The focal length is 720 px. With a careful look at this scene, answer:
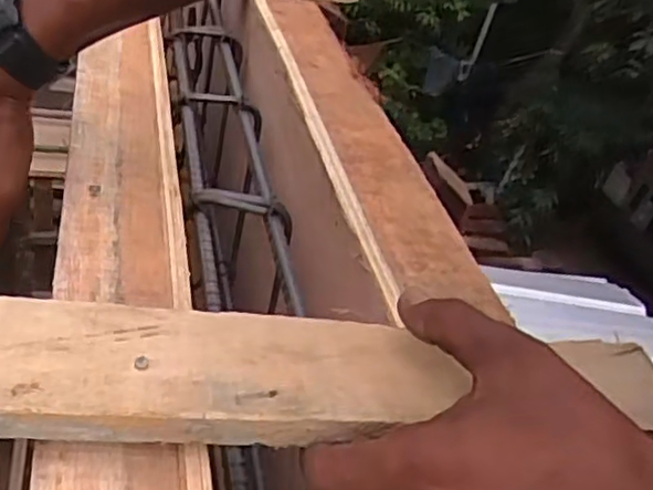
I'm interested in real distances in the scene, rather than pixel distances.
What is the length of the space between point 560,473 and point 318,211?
283 millimetres

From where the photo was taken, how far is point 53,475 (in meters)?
0.27

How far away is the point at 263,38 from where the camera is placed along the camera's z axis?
687mm

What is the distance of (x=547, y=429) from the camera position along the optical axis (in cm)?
26.9

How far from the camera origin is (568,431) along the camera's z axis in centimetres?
26.8

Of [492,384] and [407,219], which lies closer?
[492,384]

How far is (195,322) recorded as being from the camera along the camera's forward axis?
0.31 metres

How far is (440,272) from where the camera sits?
16.87 inches

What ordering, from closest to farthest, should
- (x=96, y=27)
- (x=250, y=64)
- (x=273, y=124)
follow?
(x=96, y=27) < (x=273, y=124) < (x=250, y=64)

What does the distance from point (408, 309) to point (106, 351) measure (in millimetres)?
131

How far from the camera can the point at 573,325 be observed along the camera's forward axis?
271.0 centimetres

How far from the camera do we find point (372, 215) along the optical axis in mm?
461

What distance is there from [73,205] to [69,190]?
1.6cm

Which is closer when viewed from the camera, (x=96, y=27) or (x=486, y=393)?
(x=486, y=393)

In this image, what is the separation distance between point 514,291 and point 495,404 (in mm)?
2507

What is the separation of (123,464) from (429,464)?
116 millimetres

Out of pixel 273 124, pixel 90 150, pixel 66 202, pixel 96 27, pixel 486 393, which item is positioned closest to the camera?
pixel 486 393

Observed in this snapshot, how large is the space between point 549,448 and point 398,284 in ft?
0.53

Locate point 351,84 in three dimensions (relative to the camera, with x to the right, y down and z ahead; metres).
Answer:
(0.021, -0.136, 0.613)

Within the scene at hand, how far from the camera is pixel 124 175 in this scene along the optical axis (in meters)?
0.43

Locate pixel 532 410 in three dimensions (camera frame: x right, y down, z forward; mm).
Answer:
(72, 59, 274)

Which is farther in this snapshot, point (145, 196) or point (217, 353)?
point (145, 196)

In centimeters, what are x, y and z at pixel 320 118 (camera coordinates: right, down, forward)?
(-0.5, -9.5, 54.3)
